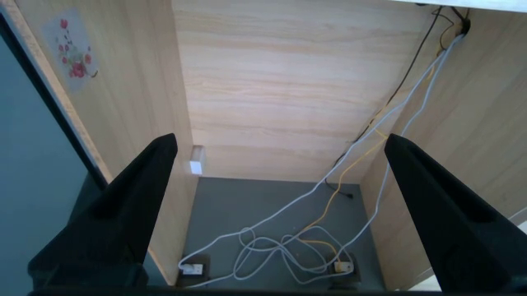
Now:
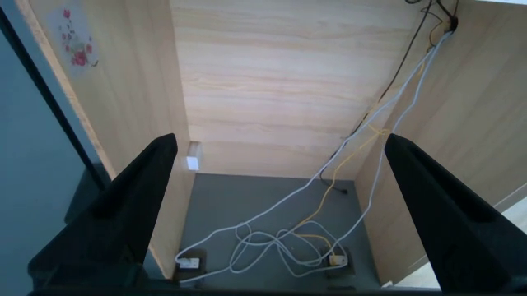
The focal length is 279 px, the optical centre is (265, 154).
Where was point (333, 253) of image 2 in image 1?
[338, 260]
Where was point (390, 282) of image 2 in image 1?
[397, 289]
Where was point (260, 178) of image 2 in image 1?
[264, 182]
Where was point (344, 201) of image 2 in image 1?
[350, 206]
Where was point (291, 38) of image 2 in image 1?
[296, 41]
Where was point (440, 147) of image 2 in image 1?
[451, 154]
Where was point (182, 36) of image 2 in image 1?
[185, 40]
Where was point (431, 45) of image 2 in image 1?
[442, 49]
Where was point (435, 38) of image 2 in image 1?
[445, 41]
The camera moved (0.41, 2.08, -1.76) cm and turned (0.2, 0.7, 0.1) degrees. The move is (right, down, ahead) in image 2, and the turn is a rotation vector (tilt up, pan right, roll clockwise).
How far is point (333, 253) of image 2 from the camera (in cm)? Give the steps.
In image 1: (338, 260)
Lens distortion: small
With the camera's turn undone = (338, 260) rotated by (-0.2, -0.7, -0.1) degrees = (335, 261)
Disparity in y = 261 − 253 = 8 px, too small to triangulate
Estimated depth ≈ 106.3 cm
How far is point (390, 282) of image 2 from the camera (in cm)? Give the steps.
In image 1: (397, 289)
Lens distortion: small
With the camera's turn undone = (397, 289) rotated by (-0.2, -0.7, -0.1) degrees = (393, 289)
Disparity in y = 289 − 282 = 7 px, too small to triangulate
Estimated depth ≈ 97.5 cm
